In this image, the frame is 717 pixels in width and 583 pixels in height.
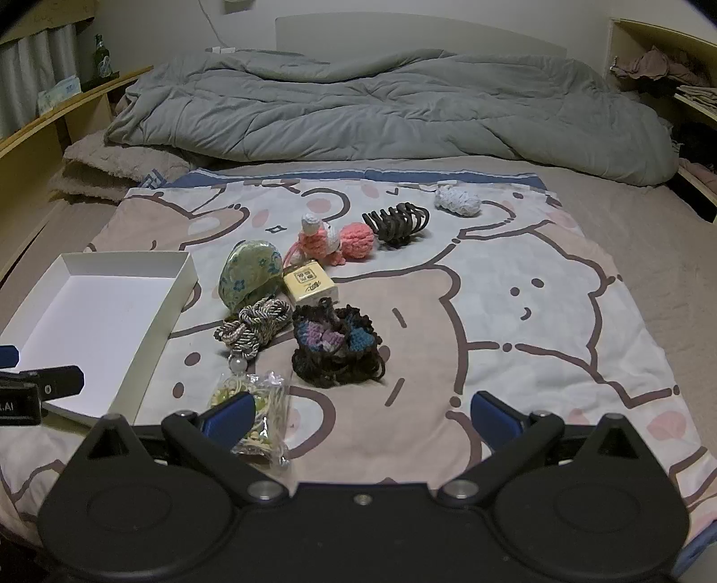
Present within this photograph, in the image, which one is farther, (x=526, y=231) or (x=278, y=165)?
(x=278, y=165)

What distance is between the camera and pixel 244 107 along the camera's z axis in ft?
2.364

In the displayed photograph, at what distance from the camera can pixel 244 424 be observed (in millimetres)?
114

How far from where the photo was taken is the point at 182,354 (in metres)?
0.358

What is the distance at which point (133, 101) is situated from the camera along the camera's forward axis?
0.560 metres

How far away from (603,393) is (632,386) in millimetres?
50

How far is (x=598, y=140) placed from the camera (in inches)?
28.43

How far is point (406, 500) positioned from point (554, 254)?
1.739 feet

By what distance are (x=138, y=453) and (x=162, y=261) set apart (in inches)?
18.46

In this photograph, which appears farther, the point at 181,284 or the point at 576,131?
the point at 576,131

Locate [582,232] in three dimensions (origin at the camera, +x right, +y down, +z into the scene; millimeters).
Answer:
(414, -154, 528)

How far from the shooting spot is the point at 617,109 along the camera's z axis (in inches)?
28.72

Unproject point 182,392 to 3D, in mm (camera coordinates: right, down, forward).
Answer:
(-199, 86, 321)

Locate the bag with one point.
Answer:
(255, 412)

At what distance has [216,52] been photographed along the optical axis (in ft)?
2.588

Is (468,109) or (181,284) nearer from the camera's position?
(181,284)

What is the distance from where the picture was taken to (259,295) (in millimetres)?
396

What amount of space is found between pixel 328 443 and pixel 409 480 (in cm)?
8.1
